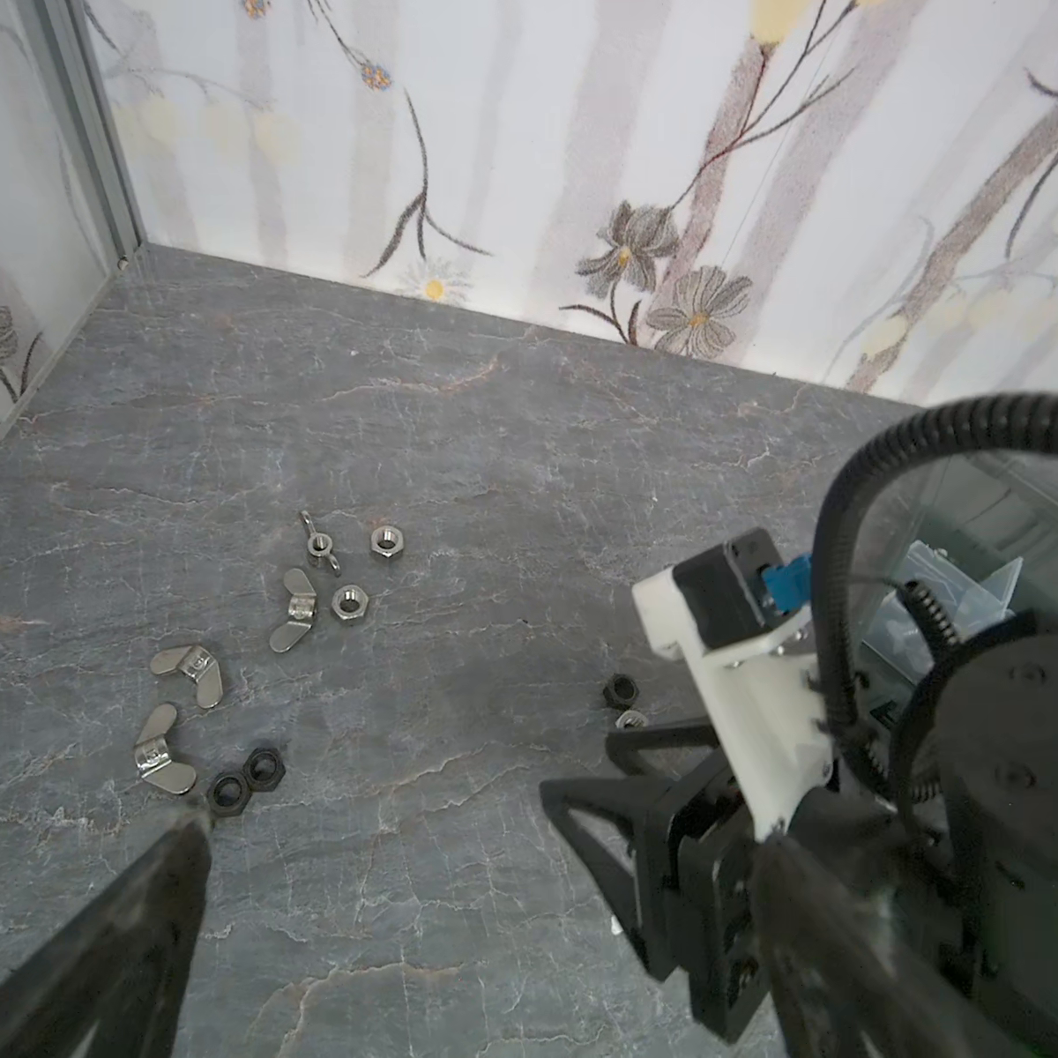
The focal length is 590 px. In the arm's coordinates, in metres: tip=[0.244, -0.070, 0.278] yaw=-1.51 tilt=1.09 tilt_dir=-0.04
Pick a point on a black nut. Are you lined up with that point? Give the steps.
Black nut: pixel (263, 769)
Spot straight below the gripper: (375, 936)
Error right in the picture ≈ -0.072 m
Error up in the picture ≈ 0.078 m
Picture right, in the arm's axes = (cos(yaw), sin(yaw)) = (cos(-1.51), sin(-1.51)) = (0.061, -0.998)
Picture up, in the arm's axes = (-sin(yaw), cos(yaw)) = (0.998, 0.061)
Move = error right × picture right + error up × picture up = -0.072 × (0.061, -0.998) + 0.078 × (0.998, 0.061) = (0.073, 0.077) m
Goal = tip + move = (0.244, -0.070) + (0.073, 0.077) = (0.317, 0.007) m
Distance to move = √(0.073² + 0.077²) = 0.106 m
Lined up (within 0.02 m)? 0.106 ≥ 0.02, so no
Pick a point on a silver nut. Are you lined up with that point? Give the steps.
Silver nut: pixel (351, 600)
Spot straight below the gripper: (375, 936)
Error right in the picture ≈ -0.033 m
Error up in the picture ≈ 0.184 m
Picture right, in the arm's axes = (cos(yaw), sin(yaw)) = (cos(-1.51), sin(-1.51)) = (0.061, -0.998)
Picture up, in the arm's axes = (-sin(yaw), cos(yaw)) = (0.998, 0.061)
Move = error right × picture right + error up × picture up = -0.033 × (0.061, -0.998) + 0.184 × (0.998, 0.061) = (0.182, 0.044) m
Goal = tip + move = (0.244, -0.070) + (0.182, 0.044) = (0.426, -0.026) m
Distance to move = √(0.182² + 0.044²) = 0.187 m
Lined up (within 0.02 m)? 0.187 ≥ 0.02, so no
